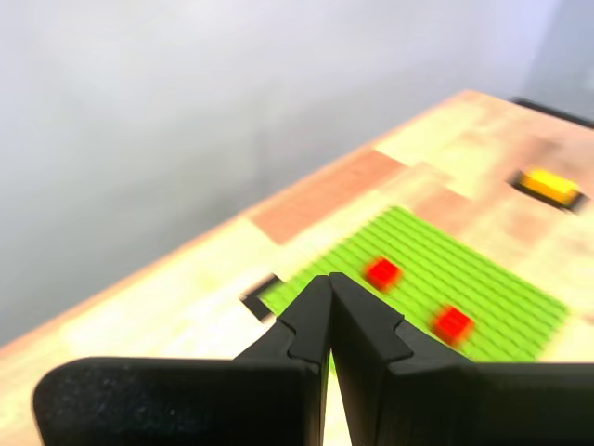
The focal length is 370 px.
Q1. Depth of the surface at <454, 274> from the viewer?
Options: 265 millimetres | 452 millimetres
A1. 452 millimetres

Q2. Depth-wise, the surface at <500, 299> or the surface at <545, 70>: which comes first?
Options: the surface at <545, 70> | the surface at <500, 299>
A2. the surface at <500, 299>

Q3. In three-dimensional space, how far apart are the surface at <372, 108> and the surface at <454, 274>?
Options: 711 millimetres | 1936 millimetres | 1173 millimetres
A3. 1173 millimetres

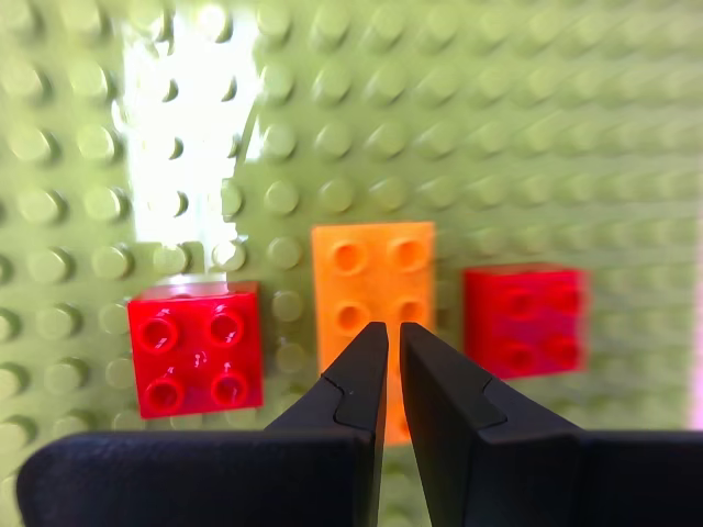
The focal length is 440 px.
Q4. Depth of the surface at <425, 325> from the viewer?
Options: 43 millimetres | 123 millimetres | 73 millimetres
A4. 123 millimetres

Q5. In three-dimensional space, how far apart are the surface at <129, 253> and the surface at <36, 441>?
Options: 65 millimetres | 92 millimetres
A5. 65 millimetres

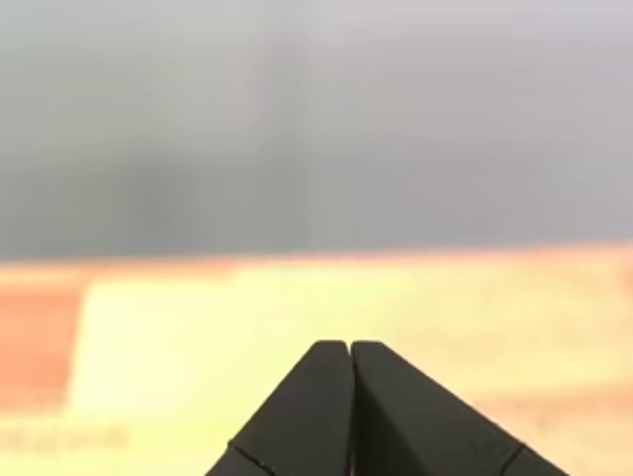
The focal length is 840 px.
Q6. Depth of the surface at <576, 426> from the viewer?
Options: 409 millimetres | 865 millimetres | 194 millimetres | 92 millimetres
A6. 409 millimetres

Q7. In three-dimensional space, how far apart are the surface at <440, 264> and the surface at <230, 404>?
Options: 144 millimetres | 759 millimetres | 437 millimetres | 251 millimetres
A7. 144 millimetres

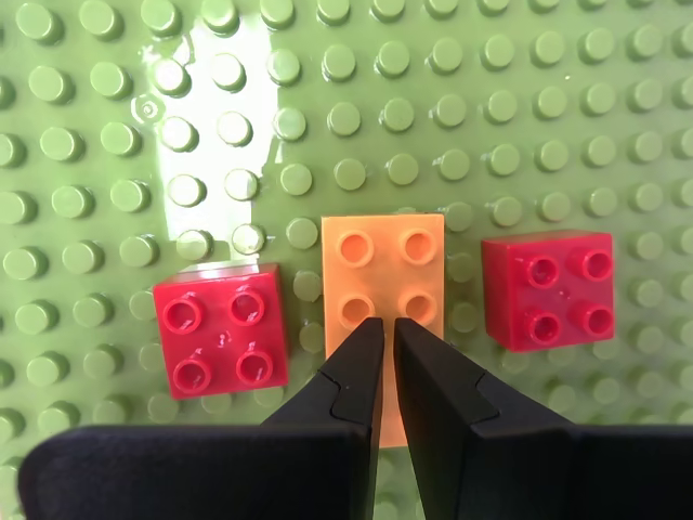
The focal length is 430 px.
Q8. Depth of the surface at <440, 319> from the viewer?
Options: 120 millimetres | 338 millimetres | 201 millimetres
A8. 120 millimetres

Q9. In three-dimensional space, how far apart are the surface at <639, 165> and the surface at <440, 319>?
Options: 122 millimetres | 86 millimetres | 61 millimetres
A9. 86 millimetres

